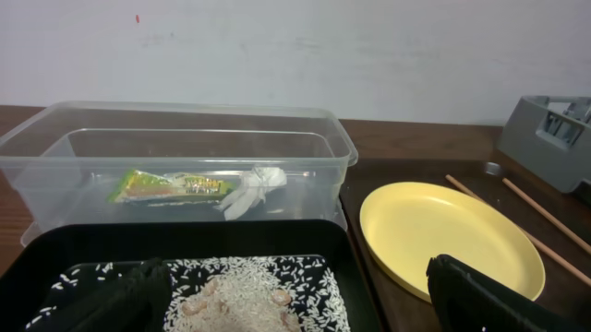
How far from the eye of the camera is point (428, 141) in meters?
0.56

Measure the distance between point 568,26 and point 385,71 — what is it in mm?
357

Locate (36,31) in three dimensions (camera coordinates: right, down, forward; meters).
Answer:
(-0.428, -0.221, 0.487)

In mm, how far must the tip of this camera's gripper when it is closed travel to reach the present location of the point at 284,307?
175

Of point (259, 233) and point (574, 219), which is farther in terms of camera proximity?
point (574, 219)

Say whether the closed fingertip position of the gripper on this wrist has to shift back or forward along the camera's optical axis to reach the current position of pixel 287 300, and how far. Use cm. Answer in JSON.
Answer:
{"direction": "forward", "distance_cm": 15.9}

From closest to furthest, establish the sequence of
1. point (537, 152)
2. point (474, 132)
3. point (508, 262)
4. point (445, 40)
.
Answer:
point (508, 262) < point (537, 152) < point (445, 40) < point (474, 132)

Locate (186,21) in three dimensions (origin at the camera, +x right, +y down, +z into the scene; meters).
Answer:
(-0.186, -0.244, 0.500)

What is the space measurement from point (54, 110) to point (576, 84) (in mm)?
913

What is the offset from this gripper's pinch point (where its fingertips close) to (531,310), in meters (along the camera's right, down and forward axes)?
(0.048, -0.005, -0.036)

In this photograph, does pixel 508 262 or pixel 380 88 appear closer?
pixel 508 262

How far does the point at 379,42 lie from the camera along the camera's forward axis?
549 mm

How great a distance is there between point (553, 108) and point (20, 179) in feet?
2.55

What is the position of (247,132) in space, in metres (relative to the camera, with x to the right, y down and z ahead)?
(-0.065, -0.043, 0.381)

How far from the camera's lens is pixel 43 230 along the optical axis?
0.28 meters

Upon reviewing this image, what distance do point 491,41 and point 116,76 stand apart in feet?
2.30

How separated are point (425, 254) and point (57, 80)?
25.49 inches

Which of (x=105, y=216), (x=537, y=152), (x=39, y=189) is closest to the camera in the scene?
(x=39, y=189)

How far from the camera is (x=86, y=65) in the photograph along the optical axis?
0.52 meters

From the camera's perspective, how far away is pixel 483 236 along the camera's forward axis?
0.34 m

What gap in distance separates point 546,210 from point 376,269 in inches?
11.00

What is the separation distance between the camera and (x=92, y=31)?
1.620 ft

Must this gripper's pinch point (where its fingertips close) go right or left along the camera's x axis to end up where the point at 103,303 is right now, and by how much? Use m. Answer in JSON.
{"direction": "left", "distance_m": 0.044}

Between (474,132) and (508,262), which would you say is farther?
(474,132)

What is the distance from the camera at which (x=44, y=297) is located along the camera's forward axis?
9.43 inches

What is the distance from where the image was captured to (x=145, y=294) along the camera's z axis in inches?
3.30

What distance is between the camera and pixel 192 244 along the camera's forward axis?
281 mm
